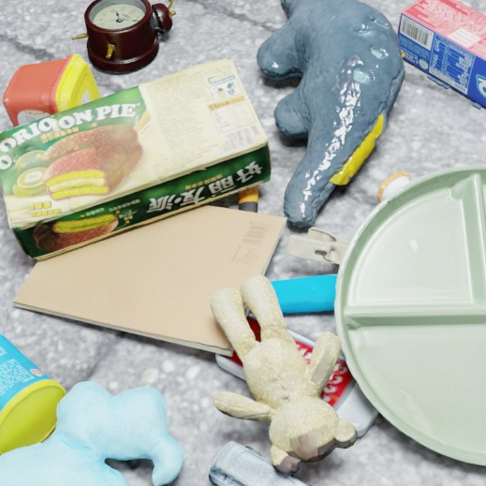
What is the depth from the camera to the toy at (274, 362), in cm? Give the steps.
Edge pixels: (273, 287), (273, 466)
Actual span across the line of sight ≈ 13.4 cm
Span in pixels = 466 − 287 = 179 px
Focal length ≈ 860 px
Depth = focal length × actual span / span in pixels = 860 × 13.4 / 179 = 64.4 cm
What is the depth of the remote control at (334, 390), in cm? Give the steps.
Edge pixels: (216, 354), (368, 430)
Actual span across the line of sight ≈ 13.6 cm
Span in pixels = √((368 − 216)² + (430 − 354)²) = 170 px
Depth = focal length × actual span / span in pixels = 860 × 13.6 / 170 = 68.8 cm
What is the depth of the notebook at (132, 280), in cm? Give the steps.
Edge pixels: (13, 298), (231, 348)
Actual span across the line of sight ≈ 19.9 cm
Span in pixels = √((231 − 13)² + (348 − 298)²) = 224 px
Depth = focal length × actual span / span in pixels = 860 × 19.9 / 224 = 76.4 cm
